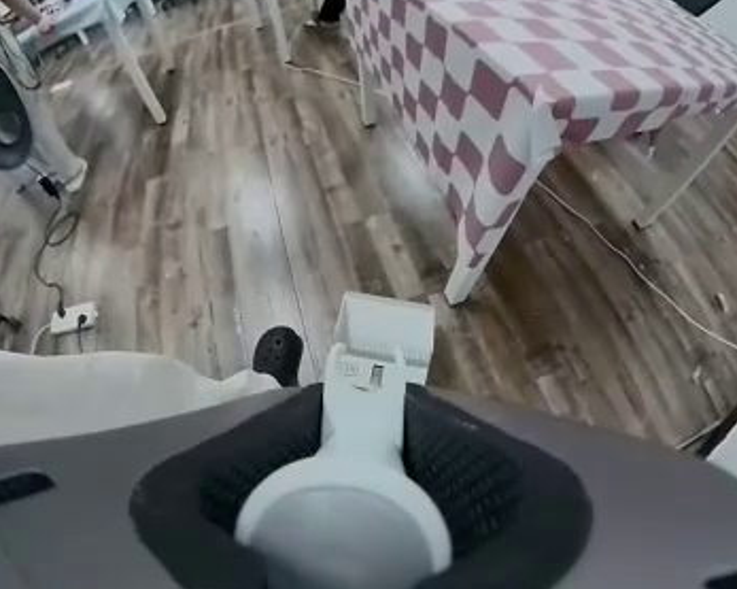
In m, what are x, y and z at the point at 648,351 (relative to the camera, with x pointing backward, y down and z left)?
(-0.891, 0.231, -0.931)

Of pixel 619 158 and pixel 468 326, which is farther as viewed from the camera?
pixel 619 158

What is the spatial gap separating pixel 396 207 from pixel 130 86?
86.39 inches

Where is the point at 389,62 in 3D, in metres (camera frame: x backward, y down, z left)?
(-0.680, -0.583, -0.055)

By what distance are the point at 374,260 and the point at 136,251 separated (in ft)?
3.116

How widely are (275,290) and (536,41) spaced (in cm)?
95.9

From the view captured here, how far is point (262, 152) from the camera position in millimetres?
1293

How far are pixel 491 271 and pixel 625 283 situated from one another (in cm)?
51.9

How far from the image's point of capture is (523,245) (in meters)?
1.066

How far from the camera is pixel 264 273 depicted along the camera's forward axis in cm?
106.7

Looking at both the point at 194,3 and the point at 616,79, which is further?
the point at 194,3

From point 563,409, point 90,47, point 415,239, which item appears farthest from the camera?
point 90,47

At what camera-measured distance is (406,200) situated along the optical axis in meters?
1.157

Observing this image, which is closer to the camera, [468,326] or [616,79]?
[616,79]

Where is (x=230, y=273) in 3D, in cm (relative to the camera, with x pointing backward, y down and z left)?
(-107.0, -6.4, 48.0)

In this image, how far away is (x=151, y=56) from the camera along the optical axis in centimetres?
184.0

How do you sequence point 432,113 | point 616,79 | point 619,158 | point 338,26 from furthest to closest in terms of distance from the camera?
point 338,26, point 619,158, point 432,113, point 616,79

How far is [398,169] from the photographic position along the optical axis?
1220mm

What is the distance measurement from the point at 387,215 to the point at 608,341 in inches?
34.28

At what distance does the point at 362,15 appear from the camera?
0.726 meters

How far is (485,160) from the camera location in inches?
18.02

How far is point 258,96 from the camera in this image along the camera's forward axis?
1.471 m

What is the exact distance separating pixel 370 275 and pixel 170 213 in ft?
2.893
